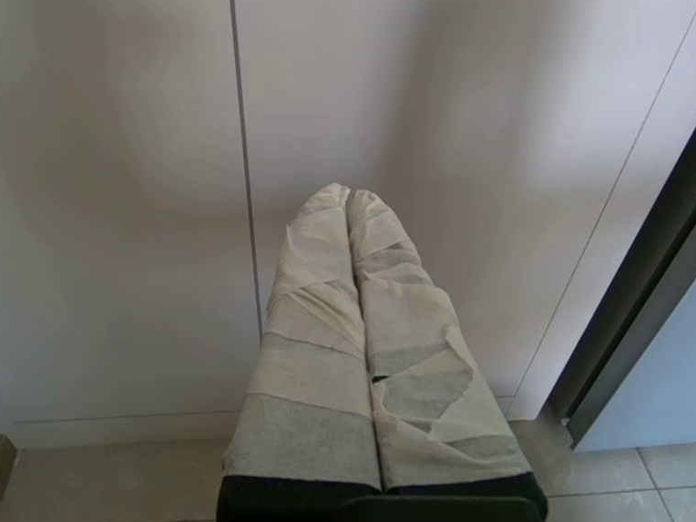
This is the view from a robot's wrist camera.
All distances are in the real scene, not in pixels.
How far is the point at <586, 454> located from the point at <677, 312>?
Estimated: 456 mm.
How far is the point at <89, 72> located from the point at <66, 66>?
Estimated: 22 mm.
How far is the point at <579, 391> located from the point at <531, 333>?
Estimated: 197 mm.
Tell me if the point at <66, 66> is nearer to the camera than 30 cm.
nope
